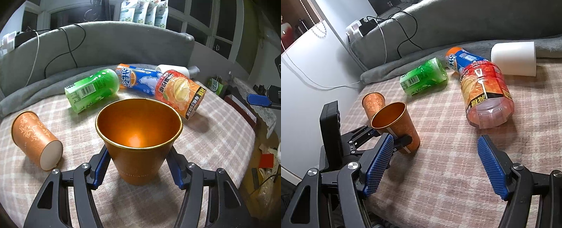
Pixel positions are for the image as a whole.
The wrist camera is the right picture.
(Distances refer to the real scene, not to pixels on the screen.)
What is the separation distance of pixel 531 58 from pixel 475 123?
6.64 inches

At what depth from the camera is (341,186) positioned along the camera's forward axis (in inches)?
2.57

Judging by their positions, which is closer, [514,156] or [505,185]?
[505,185]

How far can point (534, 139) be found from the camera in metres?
0.187

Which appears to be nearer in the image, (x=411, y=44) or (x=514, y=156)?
(x=514, y=156)

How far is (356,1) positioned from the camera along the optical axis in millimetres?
610

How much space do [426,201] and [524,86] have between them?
0.955 ft

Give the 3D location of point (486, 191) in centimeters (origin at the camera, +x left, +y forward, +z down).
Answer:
(-9.2, 18.5, 11.7)

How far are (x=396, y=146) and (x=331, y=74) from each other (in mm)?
558

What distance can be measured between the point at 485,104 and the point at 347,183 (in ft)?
0.655

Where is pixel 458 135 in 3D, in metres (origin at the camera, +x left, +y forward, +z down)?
(-0.068, 0.276, 0.041)

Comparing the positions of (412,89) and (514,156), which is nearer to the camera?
(514,156)

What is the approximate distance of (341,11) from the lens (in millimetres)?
557

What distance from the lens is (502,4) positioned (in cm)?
25.0

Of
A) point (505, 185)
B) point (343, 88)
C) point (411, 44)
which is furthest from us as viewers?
point (343, 88)

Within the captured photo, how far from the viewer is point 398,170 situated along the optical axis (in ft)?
0.957

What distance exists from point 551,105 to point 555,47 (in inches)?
6.00

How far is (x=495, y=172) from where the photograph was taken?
80 millimetres

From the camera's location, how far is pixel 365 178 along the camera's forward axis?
3.04 inches

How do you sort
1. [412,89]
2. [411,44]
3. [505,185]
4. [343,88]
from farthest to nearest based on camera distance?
[343,88]
[411,44]
[412,89]
[505,185]

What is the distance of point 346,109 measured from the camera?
2.184ft

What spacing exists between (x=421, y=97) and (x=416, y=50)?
0.632 ft

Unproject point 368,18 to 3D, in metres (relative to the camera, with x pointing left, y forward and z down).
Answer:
(0.221, 0.482, -0.370)
